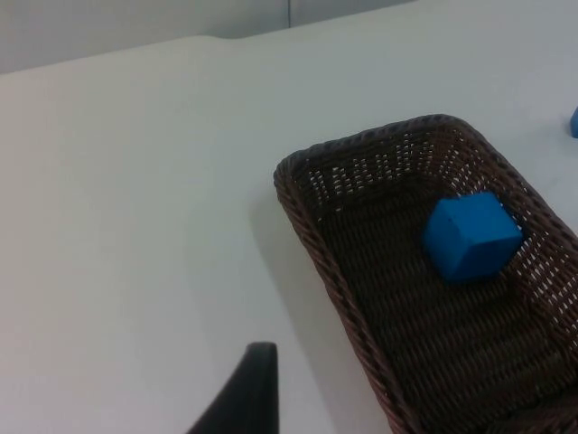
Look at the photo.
The basket at <312, 245> is at a depth of 424 millimeters.
The direct distance between the basket at <312, 245> and the block at <471, 235> works out to 124 millimeters.
The distance from the camera to the block at <471, 235> comes out to 431 millimeters.
